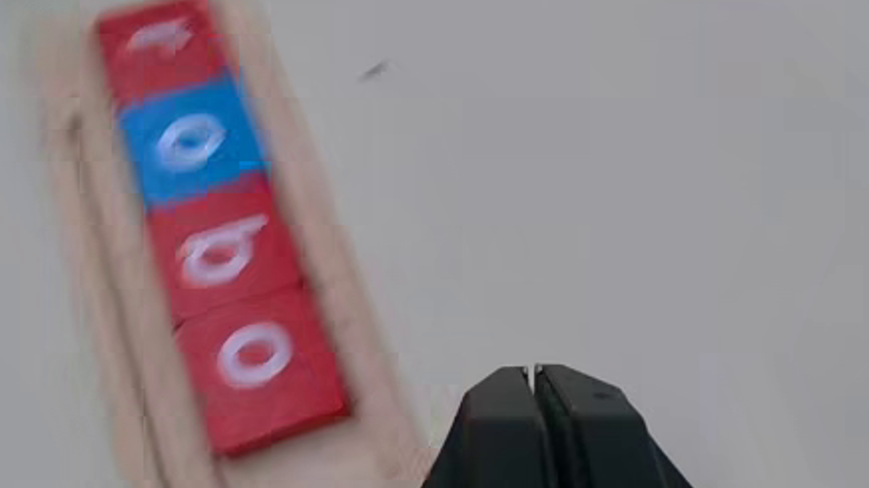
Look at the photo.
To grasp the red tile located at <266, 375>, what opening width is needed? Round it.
3 cm.
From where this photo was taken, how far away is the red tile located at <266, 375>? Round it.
18 cm.
